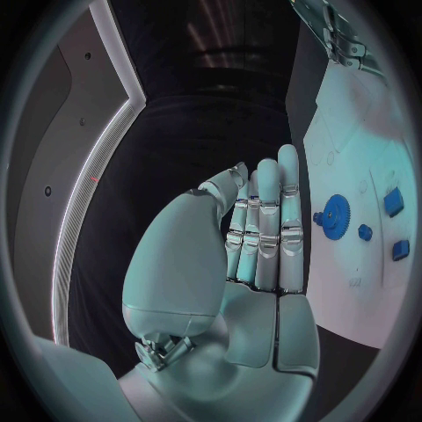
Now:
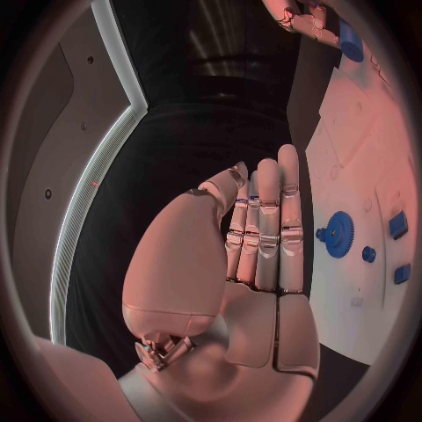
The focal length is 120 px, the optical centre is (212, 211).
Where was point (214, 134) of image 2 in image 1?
[213, 126]
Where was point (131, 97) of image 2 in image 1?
[129, 91]
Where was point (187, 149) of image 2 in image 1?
[186, 141]
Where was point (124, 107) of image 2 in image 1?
[122, 101]
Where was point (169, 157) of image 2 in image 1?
[168, 150]
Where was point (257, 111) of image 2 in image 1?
[255, 102]
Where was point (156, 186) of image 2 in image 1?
[156, 179]
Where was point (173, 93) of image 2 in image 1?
[171, 86]
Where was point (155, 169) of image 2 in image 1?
[154, 161]
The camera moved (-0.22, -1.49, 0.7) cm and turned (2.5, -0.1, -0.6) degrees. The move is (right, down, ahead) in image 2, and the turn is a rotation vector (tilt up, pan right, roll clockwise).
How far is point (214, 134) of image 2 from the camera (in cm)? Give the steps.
In image 1: (213, 126)
Lens distortion: too large to triangulate
Estimated depth ≈ 88.6 cm
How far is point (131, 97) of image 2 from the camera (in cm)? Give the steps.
In image 1: (129, 91)
Lens distortion: too large to triangulate
Estimated depth ≈ 106.1 cm
